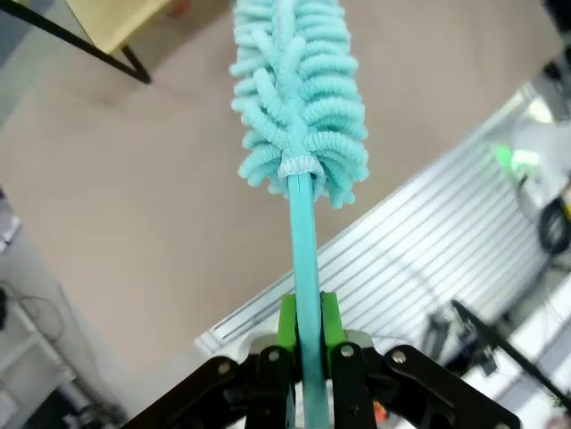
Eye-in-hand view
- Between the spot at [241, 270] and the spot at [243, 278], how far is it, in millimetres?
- Straight line: 15 mm.
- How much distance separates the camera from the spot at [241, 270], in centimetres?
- I'd estimate 54 cm.
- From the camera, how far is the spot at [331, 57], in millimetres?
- Maybe 117 mm.
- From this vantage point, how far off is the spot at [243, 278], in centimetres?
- About 54 cm from the camera.
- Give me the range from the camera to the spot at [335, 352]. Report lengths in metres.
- I'd say 0.10 m.
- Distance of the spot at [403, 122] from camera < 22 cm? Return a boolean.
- False
